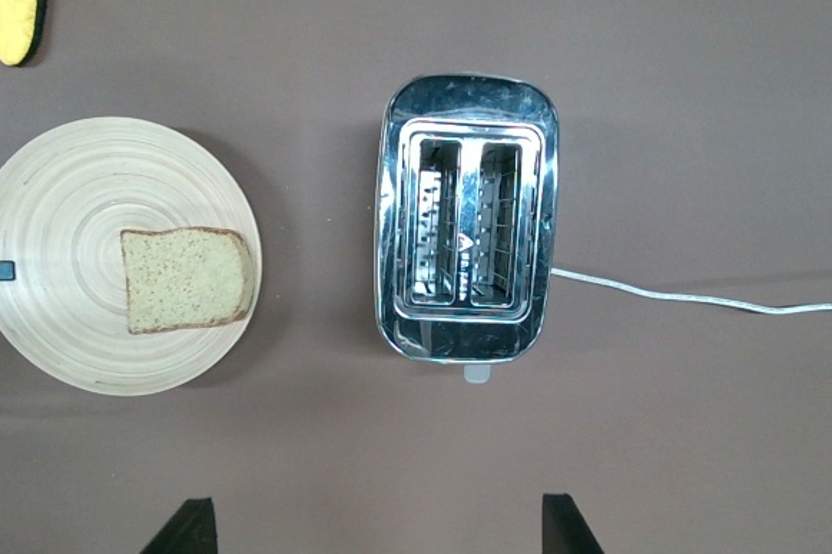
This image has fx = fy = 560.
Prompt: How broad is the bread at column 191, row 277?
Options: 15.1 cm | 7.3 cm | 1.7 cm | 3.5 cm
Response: 15.1 cm

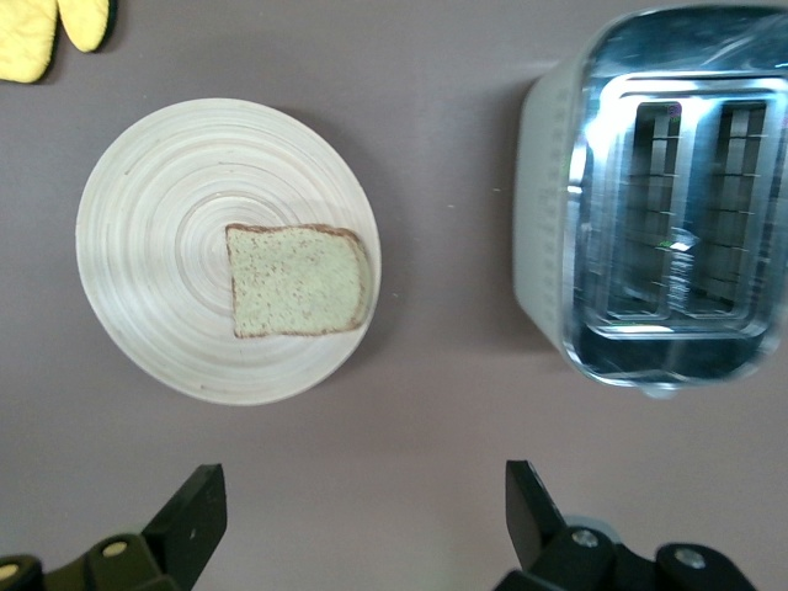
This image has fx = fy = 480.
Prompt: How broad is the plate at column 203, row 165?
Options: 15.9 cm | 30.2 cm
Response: 30.2 cm

